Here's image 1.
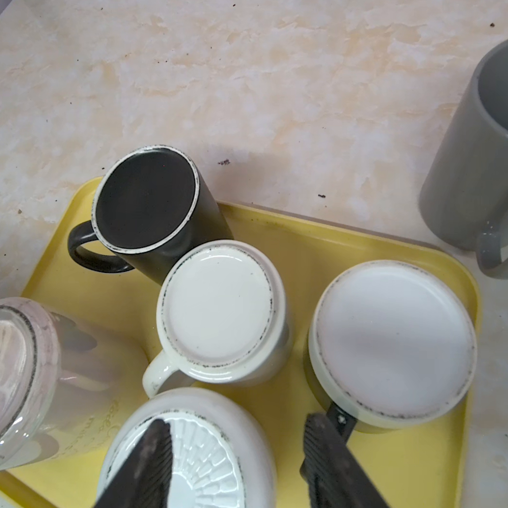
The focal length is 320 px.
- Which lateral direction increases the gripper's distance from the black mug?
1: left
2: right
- 2
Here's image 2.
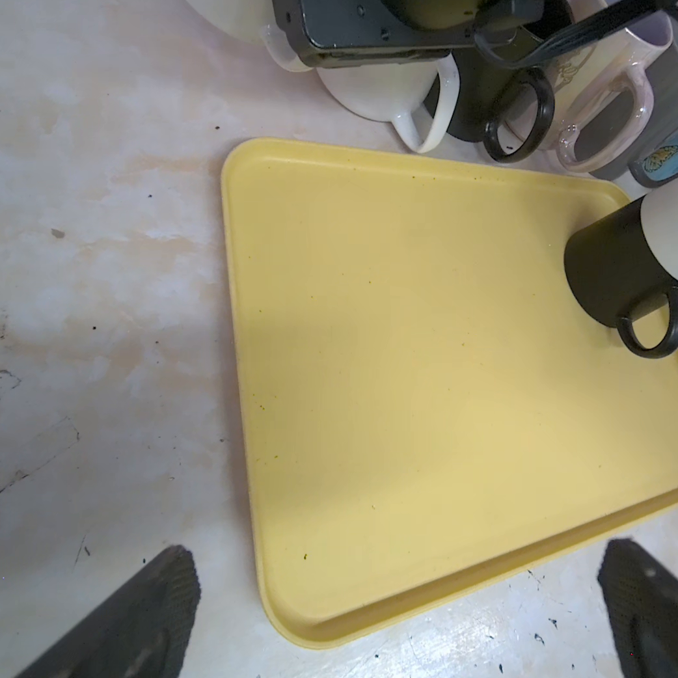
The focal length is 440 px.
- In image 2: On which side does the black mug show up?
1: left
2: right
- 2
